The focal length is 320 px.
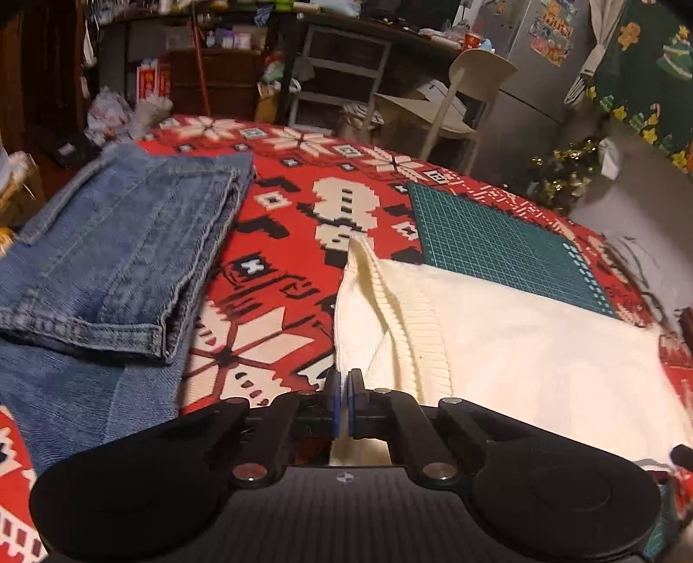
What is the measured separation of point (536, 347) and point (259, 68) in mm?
1661

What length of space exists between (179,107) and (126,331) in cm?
173.3

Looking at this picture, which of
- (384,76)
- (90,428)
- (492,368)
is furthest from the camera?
(384,76)

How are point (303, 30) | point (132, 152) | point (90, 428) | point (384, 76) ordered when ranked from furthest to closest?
point (384, 76) > point (303, 30) > point (132, 152) > point (90, 428)

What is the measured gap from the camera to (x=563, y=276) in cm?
33.2

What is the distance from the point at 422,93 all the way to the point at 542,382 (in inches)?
62.47

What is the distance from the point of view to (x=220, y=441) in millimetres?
69

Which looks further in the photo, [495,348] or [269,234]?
[269,234]

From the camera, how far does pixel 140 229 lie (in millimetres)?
170

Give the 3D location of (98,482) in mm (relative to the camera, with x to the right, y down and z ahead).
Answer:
(-50, 36, 43)

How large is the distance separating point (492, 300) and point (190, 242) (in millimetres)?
222

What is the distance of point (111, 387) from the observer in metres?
0.116

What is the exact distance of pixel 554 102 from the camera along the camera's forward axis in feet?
3.897

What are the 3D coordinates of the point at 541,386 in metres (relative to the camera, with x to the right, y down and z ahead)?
(0.135, 0.058, 0.189)

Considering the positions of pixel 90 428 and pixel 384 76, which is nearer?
pixel 90 428

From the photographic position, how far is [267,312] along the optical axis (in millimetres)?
195

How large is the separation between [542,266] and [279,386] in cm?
32.6

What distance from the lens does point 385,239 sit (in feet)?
0.915

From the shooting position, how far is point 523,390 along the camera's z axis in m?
0.184

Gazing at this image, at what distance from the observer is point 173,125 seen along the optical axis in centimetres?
34.9

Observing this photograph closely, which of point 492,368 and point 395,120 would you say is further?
point 395,120

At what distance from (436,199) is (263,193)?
0.199 meters

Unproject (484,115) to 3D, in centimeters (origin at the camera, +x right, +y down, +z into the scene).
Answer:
(69.1, -93.7, 131.2)
